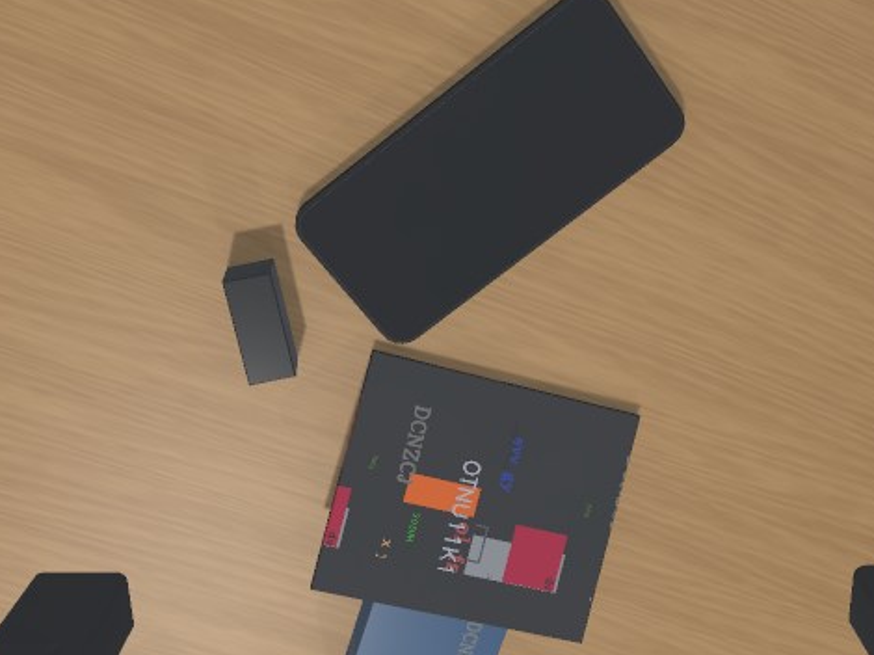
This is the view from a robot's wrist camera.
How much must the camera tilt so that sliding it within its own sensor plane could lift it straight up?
approx. 68 deg
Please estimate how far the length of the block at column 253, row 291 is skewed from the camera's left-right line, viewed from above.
approx. 80 deg
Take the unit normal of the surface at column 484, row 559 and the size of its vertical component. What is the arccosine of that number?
approx. 16 deg
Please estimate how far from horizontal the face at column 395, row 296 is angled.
approx. 0 deg
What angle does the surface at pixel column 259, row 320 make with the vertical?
approx. 90 deg
